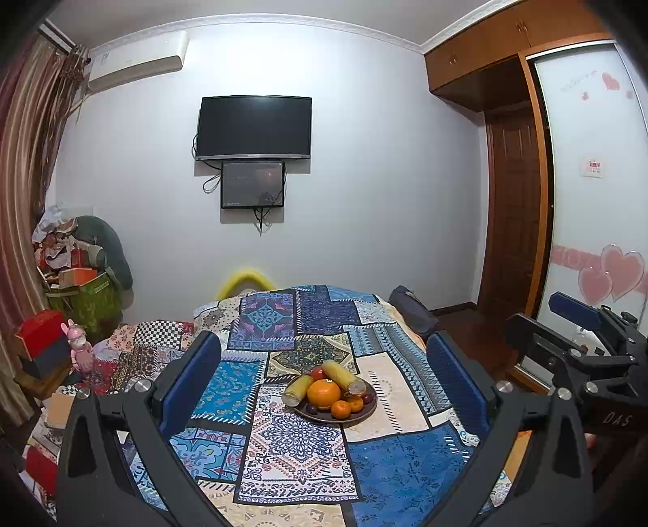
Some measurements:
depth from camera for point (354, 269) About 1.79 m.
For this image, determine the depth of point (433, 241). About 1.93 m.
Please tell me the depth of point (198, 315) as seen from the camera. About 0.86 m.
